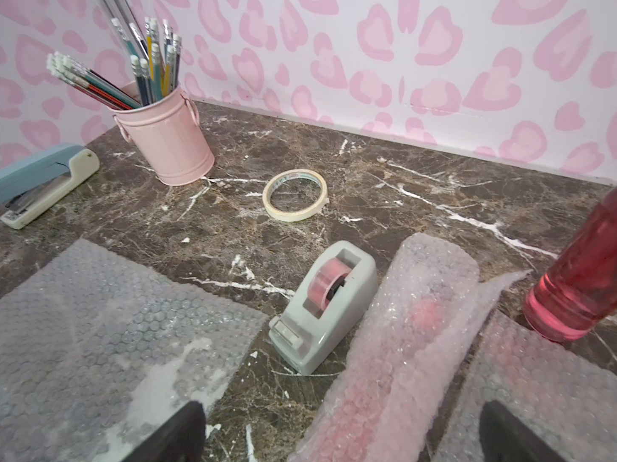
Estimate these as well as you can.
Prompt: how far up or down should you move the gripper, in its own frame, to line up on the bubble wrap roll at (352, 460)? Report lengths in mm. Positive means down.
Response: 91

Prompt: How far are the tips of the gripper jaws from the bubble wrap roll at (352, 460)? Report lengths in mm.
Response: 100

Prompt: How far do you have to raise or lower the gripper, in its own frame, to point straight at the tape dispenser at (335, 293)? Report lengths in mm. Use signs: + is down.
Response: 59

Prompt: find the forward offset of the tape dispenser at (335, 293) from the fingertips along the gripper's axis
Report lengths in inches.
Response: 6.2

